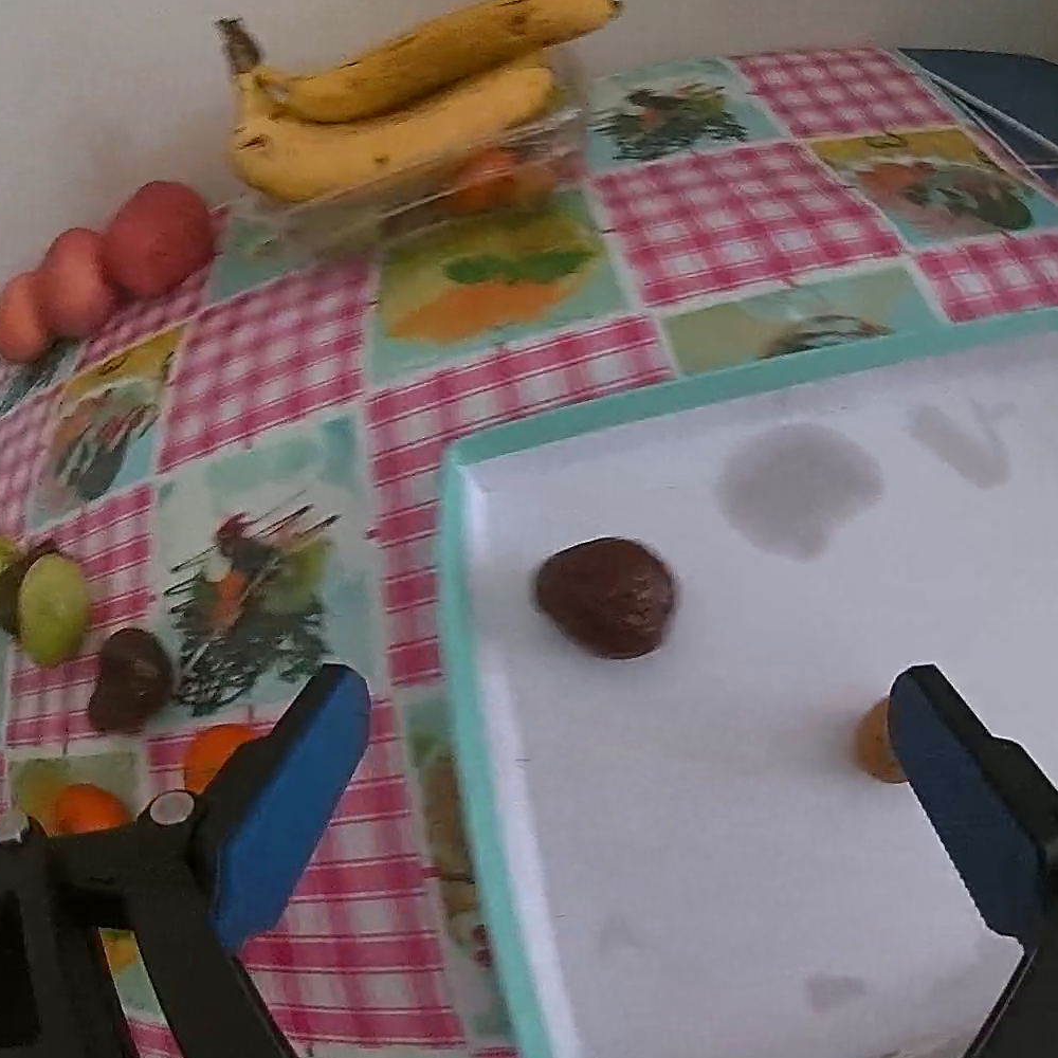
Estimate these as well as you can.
Measuring x from the photo's centre, increasing to the left, is the small tan fruit at column 871, row 741's horizontal error positive or negative?
Negative.
Sorting the dark brown fruit at column 605, row 597 and the small tan fruit at column 871, row 741 by pixel x in ascending order, which comes first, the small tan fruit at column 871, row 741 or the dark brown fruit at column 605, row 597?
The dark brown fruit.
